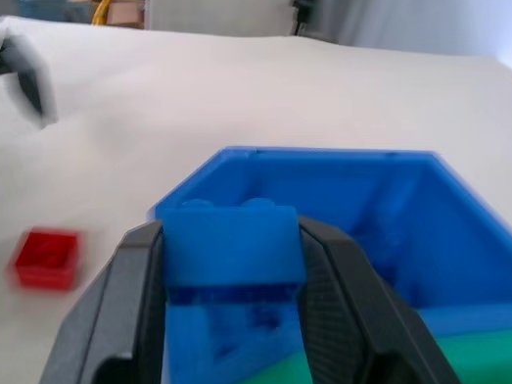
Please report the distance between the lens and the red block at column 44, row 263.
roughly 0.225 m
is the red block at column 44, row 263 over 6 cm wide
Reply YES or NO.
NO
